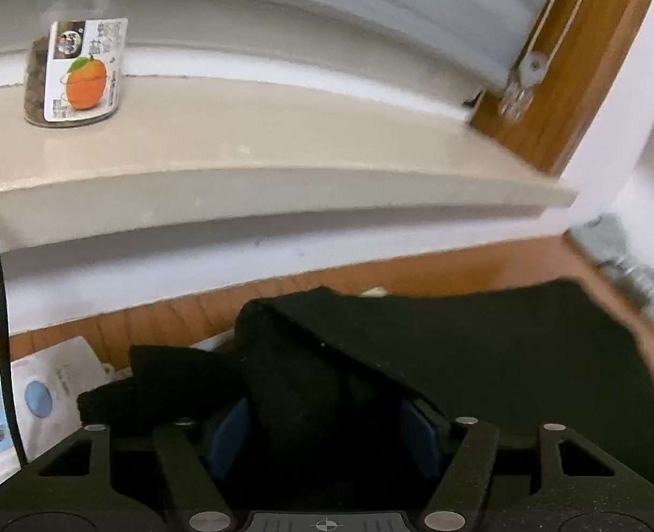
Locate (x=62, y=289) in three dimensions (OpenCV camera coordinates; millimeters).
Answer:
(-141, 9, 180)

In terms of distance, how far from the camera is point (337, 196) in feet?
0.658

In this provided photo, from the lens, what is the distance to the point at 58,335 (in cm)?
18.0

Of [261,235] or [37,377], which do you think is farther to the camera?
[261,235]

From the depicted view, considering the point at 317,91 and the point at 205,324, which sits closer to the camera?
the point at 205,324

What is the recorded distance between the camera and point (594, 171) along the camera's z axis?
56.5 centimetres

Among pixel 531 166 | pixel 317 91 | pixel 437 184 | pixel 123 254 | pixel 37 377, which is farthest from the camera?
pixel 531 166

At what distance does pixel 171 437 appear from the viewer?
8.2cm

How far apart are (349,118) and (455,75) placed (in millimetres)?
186

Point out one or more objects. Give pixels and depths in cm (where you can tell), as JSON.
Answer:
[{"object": "orange wooden counter", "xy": [425, 273], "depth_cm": 35.3}, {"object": "black soft knit garment", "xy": [505, 348]}]

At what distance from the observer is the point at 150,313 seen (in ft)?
0.710

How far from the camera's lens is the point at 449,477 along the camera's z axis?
0.214ft

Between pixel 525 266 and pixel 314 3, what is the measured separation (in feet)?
1.289

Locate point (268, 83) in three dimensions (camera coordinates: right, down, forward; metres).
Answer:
(-0.043, -0.135, 0.271)

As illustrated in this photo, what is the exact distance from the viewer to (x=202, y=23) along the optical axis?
209 mm

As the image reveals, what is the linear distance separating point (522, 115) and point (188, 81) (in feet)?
1.149

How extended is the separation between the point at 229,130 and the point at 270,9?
11.6 cm

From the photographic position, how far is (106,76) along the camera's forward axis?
136 millimetres
